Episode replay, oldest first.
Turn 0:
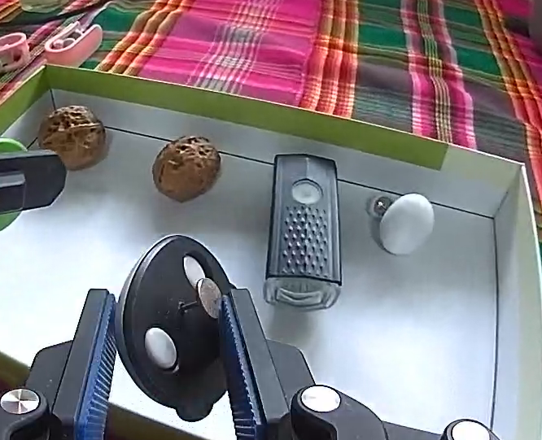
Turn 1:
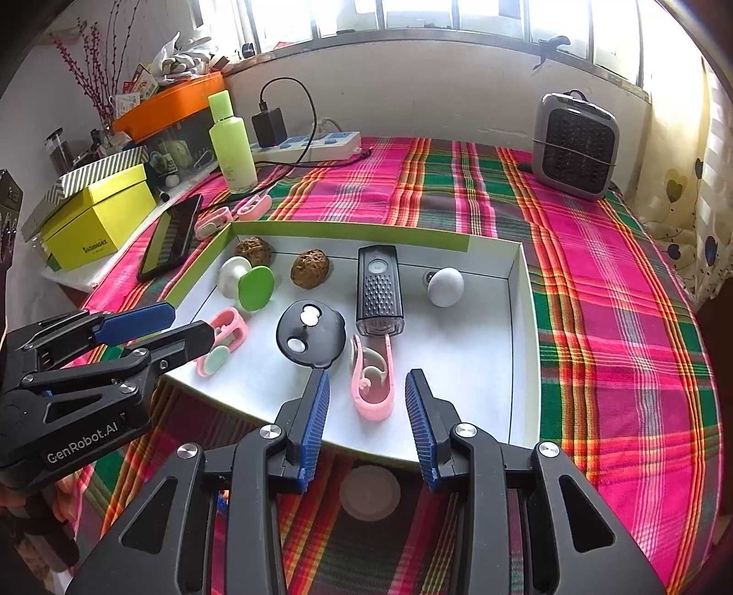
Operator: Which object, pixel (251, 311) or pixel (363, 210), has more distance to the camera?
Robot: Pixel (363, 210)
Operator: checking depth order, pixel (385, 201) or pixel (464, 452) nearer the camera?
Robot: Pixel (464, 452)
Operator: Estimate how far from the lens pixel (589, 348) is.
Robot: 14.6 cm
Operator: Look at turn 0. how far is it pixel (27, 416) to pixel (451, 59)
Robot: 34.6 cm
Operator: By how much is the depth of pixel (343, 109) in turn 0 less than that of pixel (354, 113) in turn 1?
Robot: 20.5 cm
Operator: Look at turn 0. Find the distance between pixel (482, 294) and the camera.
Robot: 19.8 cm
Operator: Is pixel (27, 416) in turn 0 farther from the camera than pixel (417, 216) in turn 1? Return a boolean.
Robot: False
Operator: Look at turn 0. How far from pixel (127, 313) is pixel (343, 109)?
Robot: 20.1 cm
